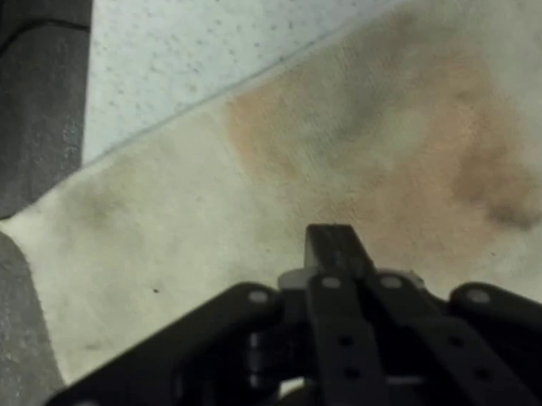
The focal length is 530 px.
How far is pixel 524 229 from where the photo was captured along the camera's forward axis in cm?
25.2

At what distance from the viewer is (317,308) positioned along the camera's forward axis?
118 millimetres

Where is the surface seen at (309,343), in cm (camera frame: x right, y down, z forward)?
(0.7, 2.7, 10.2)

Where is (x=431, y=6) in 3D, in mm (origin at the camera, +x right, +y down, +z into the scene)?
(65, -80, 218)

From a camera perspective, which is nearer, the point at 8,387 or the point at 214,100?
the point at 214,100

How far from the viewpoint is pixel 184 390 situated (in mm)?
97

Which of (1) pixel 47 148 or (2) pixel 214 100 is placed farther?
(1) pixel 47 148

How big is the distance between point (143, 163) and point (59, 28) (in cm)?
91.9

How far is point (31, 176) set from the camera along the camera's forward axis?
1.067 m

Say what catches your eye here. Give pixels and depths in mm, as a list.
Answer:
- towel [156,184]: 219 mm

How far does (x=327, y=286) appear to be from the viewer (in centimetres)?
12.8

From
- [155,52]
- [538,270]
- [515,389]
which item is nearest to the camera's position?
[515,389]

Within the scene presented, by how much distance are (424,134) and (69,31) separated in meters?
0.945

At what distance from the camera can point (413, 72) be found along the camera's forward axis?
22.4 cm

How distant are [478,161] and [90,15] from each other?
94.3cm

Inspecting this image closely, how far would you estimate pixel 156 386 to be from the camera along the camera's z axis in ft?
0.302

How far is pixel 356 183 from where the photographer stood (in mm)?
234

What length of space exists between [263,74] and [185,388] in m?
0.147
